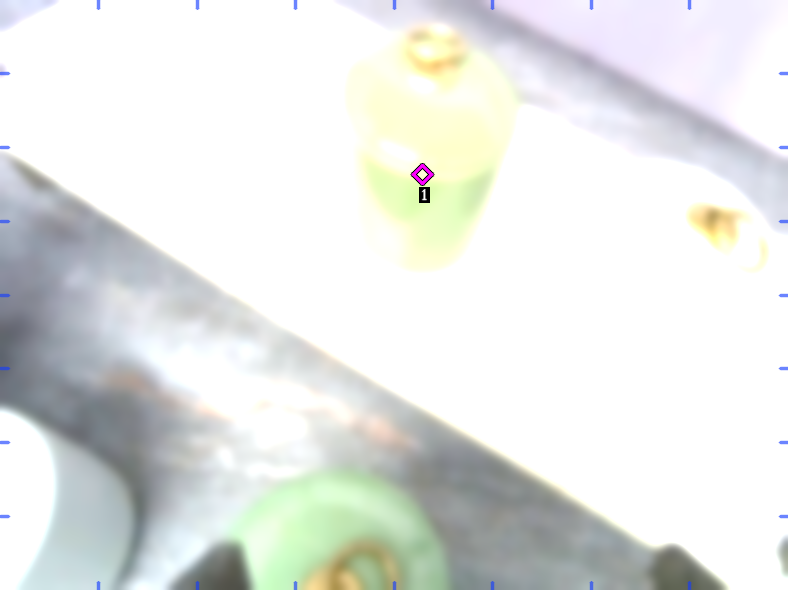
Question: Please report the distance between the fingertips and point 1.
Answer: roughly 127 millimeters

